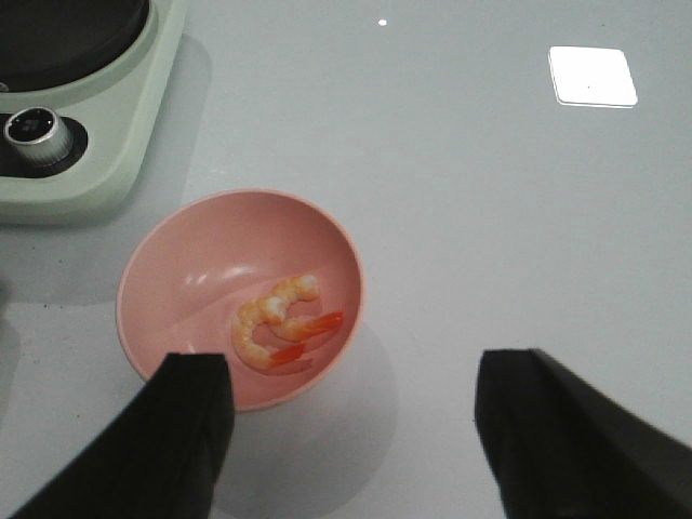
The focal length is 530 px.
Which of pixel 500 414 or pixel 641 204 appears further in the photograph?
pixel 641 204

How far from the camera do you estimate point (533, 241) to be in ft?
1.240

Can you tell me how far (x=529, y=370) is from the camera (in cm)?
10.2

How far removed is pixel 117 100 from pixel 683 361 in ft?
1.322

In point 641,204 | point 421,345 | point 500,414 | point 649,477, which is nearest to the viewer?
point 649,477

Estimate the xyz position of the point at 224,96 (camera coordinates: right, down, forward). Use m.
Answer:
(-0.099, -0.126, 0.447)

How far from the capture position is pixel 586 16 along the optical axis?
506 millimetres

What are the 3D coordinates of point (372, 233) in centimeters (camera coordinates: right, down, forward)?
(2.1, -1.0, 38.0)

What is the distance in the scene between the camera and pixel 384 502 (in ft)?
0.957

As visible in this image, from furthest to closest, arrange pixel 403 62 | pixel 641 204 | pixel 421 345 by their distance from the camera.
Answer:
pixel 403 62, pixel 641 204, pixel 421 345

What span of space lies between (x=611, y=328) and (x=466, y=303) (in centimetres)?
9.2

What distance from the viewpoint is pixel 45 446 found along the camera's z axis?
1.001ft

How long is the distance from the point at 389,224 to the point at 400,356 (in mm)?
99

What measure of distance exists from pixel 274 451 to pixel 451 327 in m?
0.133

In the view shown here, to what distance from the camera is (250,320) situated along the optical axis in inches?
12.81

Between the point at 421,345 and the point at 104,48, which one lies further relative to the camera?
the point at 104,48

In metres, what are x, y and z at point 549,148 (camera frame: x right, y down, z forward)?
(0.163, -0.077, 0.422)

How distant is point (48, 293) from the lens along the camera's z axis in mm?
353

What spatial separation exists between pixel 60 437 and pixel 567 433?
307 mm

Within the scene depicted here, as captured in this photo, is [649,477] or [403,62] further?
[403,62]

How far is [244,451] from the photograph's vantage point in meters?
0.304

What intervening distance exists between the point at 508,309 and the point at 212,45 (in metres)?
0.340

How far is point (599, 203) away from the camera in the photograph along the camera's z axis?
0.395 m
